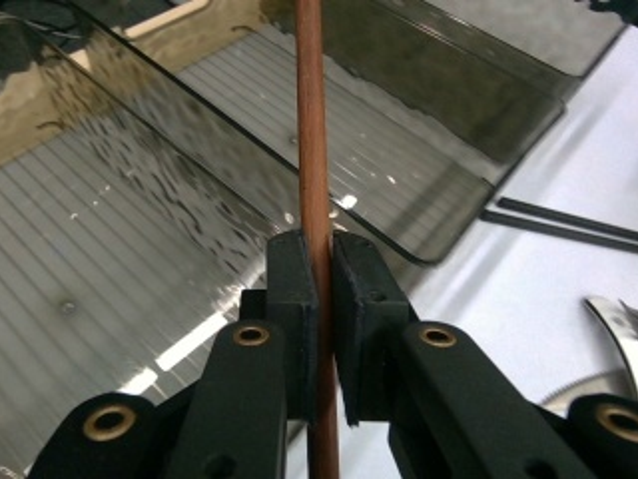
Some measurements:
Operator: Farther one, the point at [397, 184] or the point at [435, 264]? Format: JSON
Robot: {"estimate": "point at [397, 184]"}
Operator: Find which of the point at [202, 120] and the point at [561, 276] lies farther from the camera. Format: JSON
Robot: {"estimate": "point at [561, 276]"}
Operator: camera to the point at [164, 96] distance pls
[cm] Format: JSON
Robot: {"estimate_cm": 23.0}
